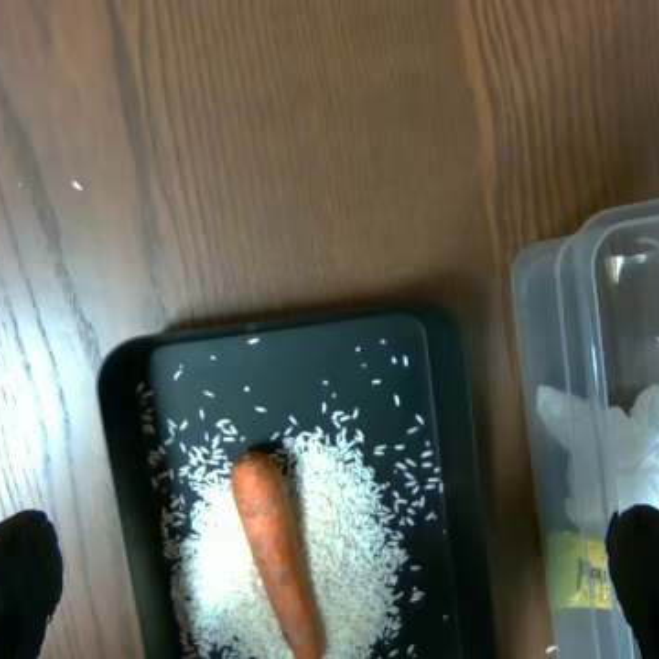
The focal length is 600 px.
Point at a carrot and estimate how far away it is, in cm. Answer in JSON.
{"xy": [259, 487], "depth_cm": 31.8}
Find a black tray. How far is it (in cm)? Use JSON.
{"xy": [302, 356], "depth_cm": 33.9}
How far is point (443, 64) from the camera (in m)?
0.34
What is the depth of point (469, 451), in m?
0.35
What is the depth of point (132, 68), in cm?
31.7
